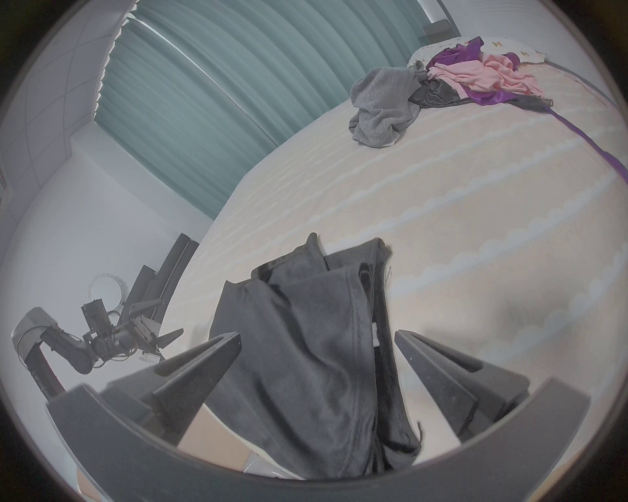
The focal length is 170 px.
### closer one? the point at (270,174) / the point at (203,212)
point at (270,174)

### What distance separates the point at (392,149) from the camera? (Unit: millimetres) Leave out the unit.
258

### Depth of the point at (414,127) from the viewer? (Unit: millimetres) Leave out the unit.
257

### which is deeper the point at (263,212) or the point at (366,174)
point at (263,212)

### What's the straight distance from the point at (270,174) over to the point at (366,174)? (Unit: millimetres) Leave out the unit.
579

